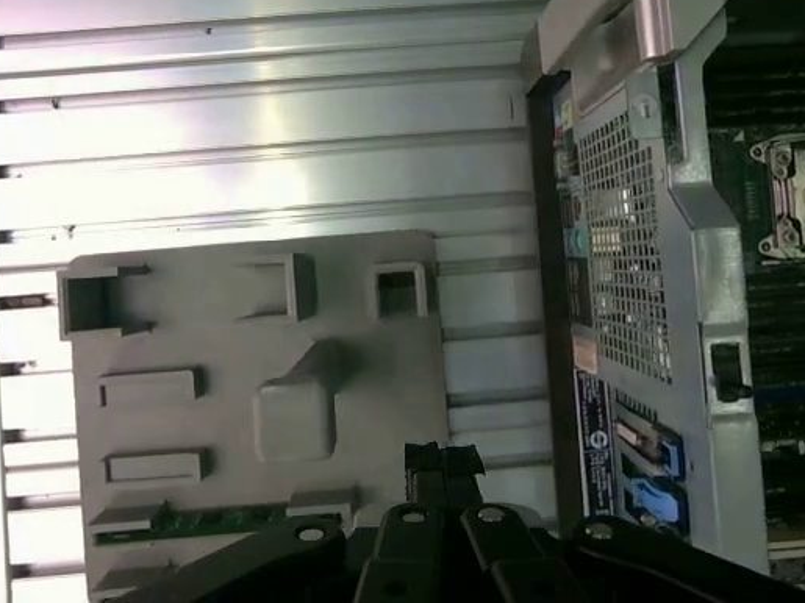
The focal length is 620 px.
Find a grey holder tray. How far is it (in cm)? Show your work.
Location: (375, 385)
Opposite edges: (77, 430), (445, 385)
Size in pixels = sqrt((445 - 77)^2 + (430 - 385)^2) = 371 px
Real size: about 21.6 cm
Depth = focal length * real size / size in pixels = 620 * 21.6 / 371 = 36.1 cm
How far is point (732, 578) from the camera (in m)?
0.095
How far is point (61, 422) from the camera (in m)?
0.367
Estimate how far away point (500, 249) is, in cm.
37.5
